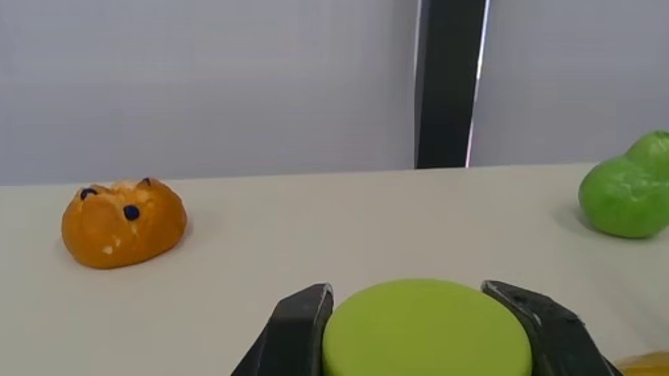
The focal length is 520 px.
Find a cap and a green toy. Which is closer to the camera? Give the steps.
Cap: pixel (429, 362), depth: about 7.2 cm
Green toy: pixel (631, 193), depth: about 38.6 cm
Depths: 7.2 < 38.6
Closer: cap
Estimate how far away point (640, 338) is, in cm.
30.3
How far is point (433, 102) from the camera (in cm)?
62.5
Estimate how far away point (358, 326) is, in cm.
7.9
